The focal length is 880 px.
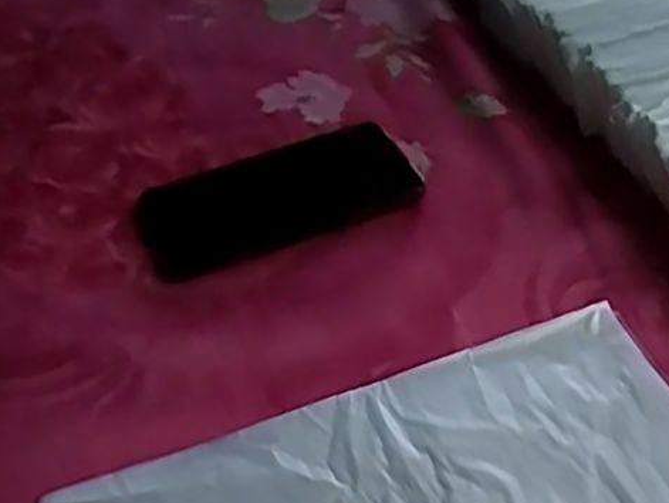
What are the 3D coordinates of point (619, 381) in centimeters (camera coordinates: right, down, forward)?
(14.4, 6.6, 44.1)

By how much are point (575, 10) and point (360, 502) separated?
350 millimetres

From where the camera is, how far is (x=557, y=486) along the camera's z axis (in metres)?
0.40

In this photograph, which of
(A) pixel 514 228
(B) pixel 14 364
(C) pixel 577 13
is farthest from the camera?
(C) pixel 577 13

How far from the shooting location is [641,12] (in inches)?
22.40

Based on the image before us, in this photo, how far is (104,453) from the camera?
421 millimetres

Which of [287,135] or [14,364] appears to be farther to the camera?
[287,135]

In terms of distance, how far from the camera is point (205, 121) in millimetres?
594

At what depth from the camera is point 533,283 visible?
0.49 m

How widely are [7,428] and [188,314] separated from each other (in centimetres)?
11.1

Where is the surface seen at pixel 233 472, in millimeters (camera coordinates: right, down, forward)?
(-48, 105, 412)

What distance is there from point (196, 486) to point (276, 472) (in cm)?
3.8

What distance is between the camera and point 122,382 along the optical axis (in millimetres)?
453

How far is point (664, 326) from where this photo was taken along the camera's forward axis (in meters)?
0.47

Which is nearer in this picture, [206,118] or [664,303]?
[664,303]

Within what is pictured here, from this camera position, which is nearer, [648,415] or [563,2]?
[648,415]

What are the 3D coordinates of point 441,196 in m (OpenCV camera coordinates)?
(0.063, -0.032, 0.527)

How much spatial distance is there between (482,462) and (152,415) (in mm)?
165

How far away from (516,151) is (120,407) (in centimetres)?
28.3

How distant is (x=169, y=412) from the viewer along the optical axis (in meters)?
0.44

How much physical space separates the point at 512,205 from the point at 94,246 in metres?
0.25

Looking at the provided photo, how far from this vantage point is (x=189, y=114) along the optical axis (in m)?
0.60

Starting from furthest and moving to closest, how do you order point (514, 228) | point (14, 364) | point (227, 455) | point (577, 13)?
point (577, 13) > point (514, 228) > point (14, 364) > point (227, 455)
